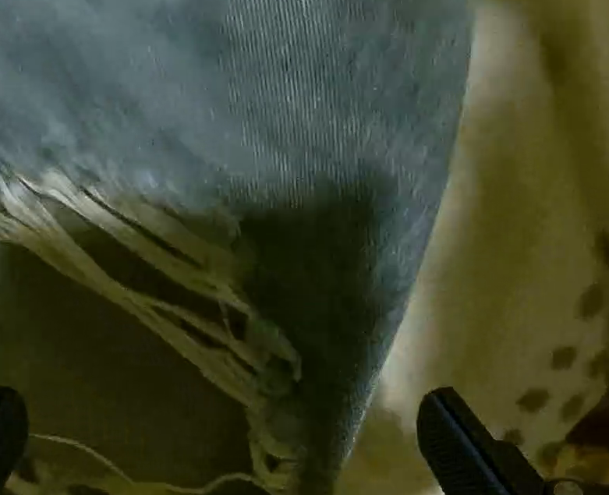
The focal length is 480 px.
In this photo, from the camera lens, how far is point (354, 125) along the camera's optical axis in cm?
11.1

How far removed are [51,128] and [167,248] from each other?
4.8 cm

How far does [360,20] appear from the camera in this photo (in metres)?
0.107

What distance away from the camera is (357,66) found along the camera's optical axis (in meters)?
0.109

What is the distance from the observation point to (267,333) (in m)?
0.121

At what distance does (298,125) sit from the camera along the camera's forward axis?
11.2 centimetres

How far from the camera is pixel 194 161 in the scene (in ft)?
0.384

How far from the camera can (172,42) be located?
0.112m

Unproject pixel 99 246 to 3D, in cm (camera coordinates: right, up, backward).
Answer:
(-5.5, 0.0, -12.1)

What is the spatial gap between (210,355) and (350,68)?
0.266ft

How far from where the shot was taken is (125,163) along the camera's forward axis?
0.387ft

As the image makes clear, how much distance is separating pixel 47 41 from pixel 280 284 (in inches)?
3.74

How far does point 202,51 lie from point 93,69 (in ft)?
0.103

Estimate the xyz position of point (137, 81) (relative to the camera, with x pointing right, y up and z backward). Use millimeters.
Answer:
(-43, 44, -115)

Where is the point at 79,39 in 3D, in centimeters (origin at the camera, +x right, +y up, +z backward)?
(-6.0, 5.9, -11.3)

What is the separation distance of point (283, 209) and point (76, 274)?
0.061 metres

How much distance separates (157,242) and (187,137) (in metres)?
0.028

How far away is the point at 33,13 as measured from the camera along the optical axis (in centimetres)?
11.1
